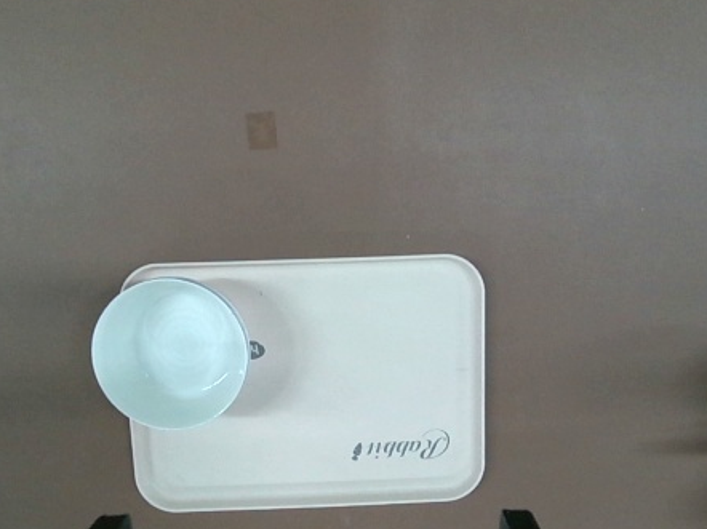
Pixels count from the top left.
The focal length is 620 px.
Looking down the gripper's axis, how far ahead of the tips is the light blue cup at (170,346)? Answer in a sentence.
That'd be 35.1 centimetres.

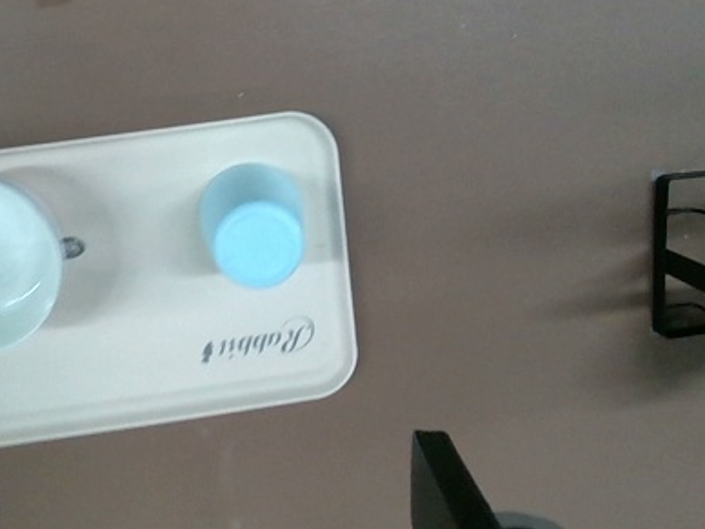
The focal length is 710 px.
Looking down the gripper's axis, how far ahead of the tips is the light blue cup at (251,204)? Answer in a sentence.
That'd be 26.7 centimetres.

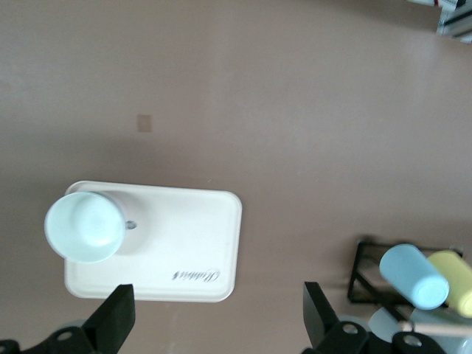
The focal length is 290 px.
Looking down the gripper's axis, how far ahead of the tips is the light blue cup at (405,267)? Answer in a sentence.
That'd be 29.7 centimetres.

